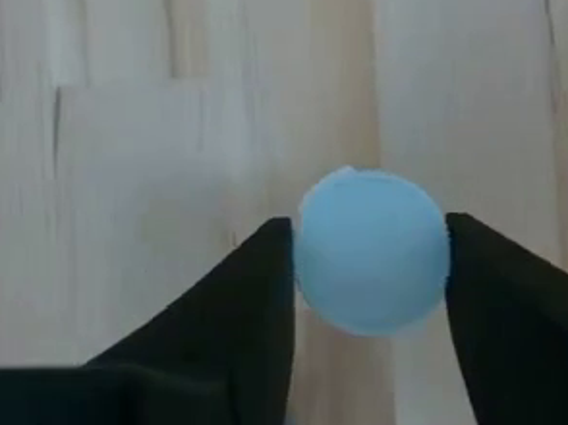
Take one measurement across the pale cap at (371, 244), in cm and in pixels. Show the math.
Real size ≈ 2.6 cm
Edges: (364, 336), (378, 170)
Size in the image = √((378 - 364)² + (336 - 170)²) = 167 px
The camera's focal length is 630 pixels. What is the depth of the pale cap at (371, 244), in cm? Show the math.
Distance = focal length · real size / size in the image = 630 · 2.6 / 167 = 9.8 cm
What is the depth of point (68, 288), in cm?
16.8
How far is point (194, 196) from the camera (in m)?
0.166
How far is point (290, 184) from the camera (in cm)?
16.4
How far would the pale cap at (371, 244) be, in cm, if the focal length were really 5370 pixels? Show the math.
Distance = focal length · real size / size in the image = 5370 · 2.6 / 167 = 83.6 cm
